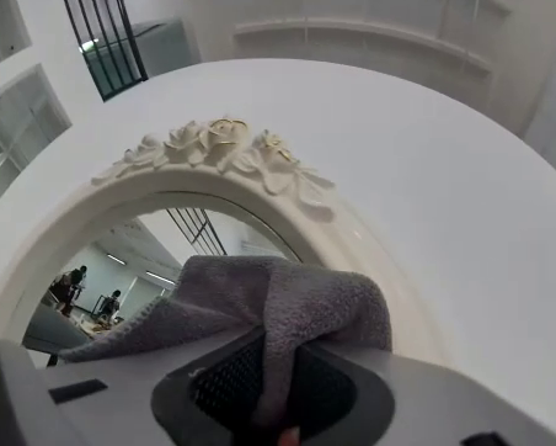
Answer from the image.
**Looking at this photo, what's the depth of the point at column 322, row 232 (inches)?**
approximately 4.7 in

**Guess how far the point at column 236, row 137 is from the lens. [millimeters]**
approximately 176 mm

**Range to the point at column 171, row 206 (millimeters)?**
approximately 227 mm

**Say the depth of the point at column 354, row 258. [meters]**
approximately 0.105 m

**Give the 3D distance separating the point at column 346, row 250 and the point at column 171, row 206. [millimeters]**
approximately 220 mm

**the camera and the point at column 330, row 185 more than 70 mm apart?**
yes

